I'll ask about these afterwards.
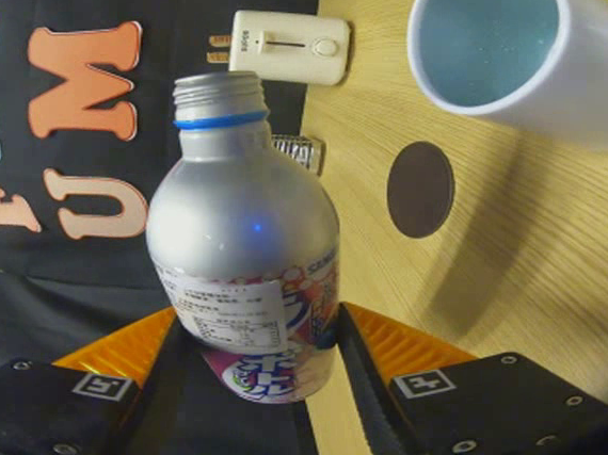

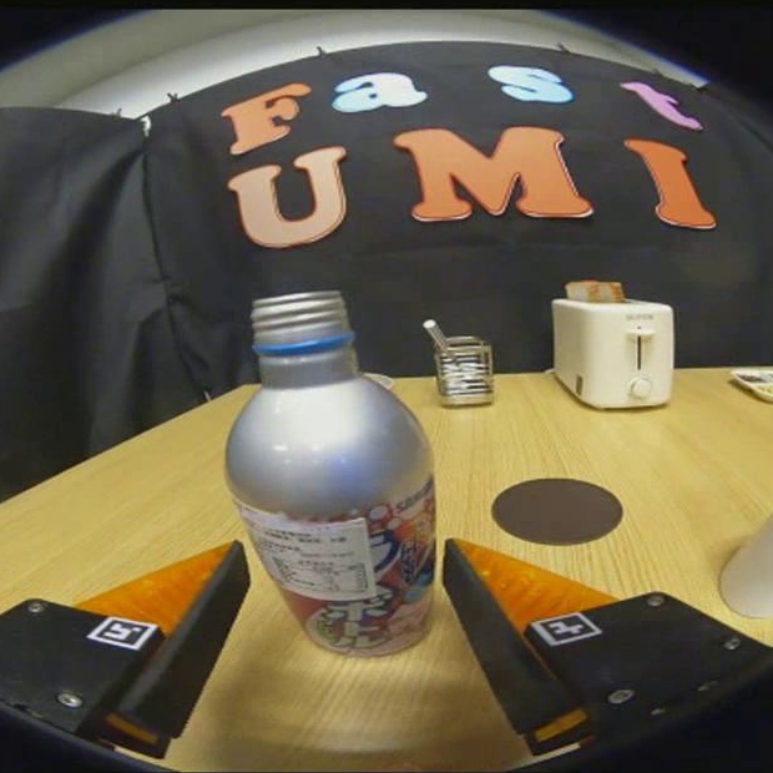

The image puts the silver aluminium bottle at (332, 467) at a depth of 4 inches.
